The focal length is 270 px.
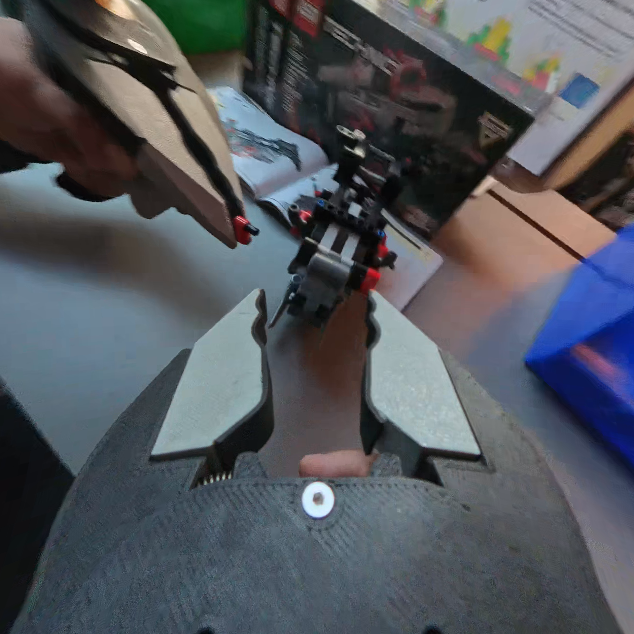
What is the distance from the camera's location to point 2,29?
13.4 cm

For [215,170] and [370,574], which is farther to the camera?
[215,170]

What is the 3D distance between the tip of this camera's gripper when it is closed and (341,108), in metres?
0.27

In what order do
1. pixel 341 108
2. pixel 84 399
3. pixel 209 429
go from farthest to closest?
1. pixel 341 108
2. pixel 84 399
3. pixel 209 429

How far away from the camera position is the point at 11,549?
0.18m

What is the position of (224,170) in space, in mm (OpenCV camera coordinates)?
(-58, -92, 167)

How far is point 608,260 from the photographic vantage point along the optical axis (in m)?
0.31

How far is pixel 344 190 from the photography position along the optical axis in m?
0.20

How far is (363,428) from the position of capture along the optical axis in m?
0.08

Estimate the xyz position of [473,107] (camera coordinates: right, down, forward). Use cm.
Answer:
(13.6, -18.3, 23.2)

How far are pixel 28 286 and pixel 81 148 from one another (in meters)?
0.10

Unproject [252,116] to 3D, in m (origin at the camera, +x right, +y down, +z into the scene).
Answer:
(-0.086, -0.267, 0.354)

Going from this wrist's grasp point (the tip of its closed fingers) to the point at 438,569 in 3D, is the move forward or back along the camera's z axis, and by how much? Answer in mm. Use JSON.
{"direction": "back", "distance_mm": 111}

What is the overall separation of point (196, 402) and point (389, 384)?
55 mm

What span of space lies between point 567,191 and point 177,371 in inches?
84.05

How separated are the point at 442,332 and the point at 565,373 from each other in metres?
0.10

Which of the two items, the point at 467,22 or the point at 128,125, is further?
the point at 467,22

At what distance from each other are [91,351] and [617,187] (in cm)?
218.2

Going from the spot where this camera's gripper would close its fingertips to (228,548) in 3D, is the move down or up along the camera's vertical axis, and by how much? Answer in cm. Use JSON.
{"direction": "down", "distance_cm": 5.2}

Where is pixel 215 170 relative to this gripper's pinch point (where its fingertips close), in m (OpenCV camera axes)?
(-0.062, -0.077, 0.012)

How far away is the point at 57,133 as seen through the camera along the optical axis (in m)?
0.16

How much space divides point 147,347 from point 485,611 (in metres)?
0.21

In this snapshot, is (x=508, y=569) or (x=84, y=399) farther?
(x=84, y=399)

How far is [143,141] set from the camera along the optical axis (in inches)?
5.19

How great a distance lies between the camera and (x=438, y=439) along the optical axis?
64 millimetres

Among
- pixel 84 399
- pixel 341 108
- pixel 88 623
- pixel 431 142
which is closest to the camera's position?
pixel 88 623

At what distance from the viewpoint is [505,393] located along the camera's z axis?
0.828 feet
